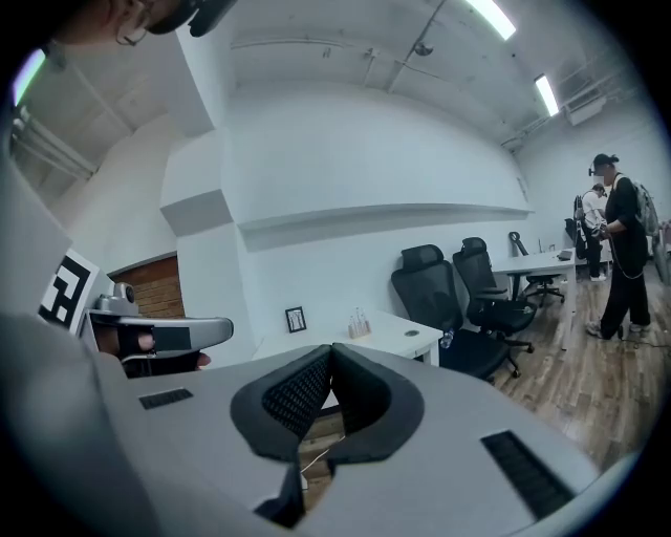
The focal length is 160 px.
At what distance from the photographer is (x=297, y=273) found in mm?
1029

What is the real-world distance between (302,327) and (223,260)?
24.29 inches

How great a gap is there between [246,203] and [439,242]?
1.568m

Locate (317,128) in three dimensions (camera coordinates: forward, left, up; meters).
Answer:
(1.008, 0.146, 1.080)

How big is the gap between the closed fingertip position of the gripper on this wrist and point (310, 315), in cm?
96.0

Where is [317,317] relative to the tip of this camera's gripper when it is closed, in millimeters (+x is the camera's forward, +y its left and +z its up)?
(915, 117, -284)

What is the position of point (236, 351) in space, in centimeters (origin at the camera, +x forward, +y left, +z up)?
(72.5, 54.4, -46.8)

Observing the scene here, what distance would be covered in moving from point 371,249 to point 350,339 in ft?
2.218

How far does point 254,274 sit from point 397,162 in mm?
1387

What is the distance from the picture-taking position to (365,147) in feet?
3.511

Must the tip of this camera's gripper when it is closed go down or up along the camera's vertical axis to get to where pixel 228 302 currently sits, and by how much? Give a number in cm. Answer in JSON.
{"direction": "down", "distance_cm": 14.2}

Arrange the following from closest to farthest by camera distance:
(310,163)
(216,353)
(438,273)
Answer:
1. (216,353)
2. (310,163)
3. (438,273)

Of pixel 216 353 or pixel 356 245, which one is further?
pixel 356 245

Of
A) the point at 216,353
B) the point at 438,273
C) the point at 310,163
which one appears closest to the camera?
the point at 216,353

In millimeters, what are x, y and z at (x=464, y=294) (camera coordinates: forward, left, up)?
(1187, -1158, -249)

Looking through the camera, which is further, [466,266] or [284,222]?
[466,266]

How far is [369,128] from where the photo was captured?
111.5cm

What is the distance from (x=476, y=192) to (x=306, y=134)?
1825 mm

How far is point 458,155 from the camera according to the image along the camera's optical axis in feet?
4.449

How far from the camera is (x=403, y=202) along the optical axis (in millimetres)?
1071

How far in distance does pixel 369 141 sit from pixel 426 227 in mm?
883

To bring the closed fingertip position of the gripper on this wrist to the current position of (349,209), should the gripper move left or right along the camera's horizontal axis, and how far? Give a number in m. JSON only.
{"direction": "right", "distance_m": 0.099}

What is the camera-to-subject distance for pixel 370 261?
114.1 centimetres

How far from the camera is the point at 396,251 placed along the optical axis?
1195 millimetres

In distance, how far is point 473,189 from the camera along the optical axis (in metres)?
1.321

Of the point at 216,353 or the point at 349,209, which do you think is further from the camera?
the point at 349,209

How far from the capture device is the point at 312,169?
957 mm
